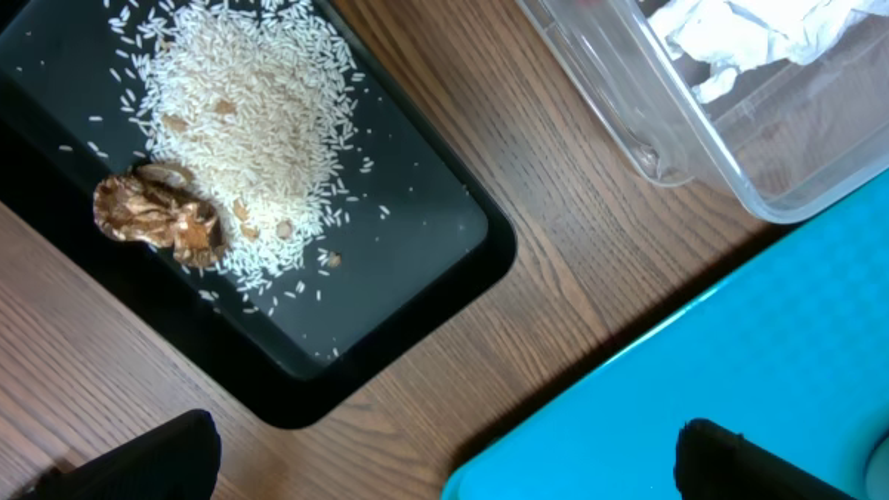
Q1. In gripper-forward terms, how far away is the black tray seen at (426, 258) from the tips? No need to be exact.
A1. 20 centimeters in the pointing direction.

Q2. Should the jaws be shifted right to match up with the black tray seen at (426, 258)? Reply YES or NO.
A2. NO.

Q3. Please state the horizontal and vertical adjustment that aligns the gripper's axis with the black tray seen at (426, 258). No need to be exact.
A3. Move the gripper 1 centimeter left and 5 centimeters down.

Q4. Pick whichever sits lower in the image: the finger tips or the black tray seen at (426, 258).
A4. The finger tips are lower in the image.

